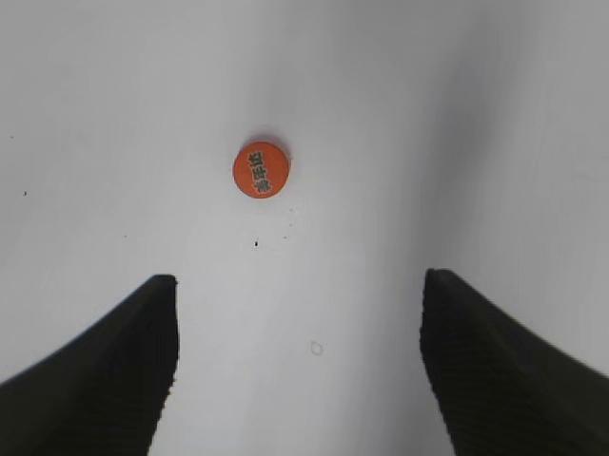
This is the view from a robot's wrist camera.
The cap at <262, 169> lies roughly thirteen centimetres from the fingertips.
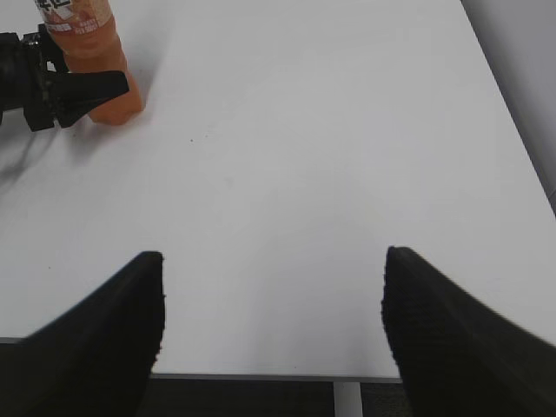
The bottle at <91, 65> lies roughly thirty-seven centimetres from the fingertips.
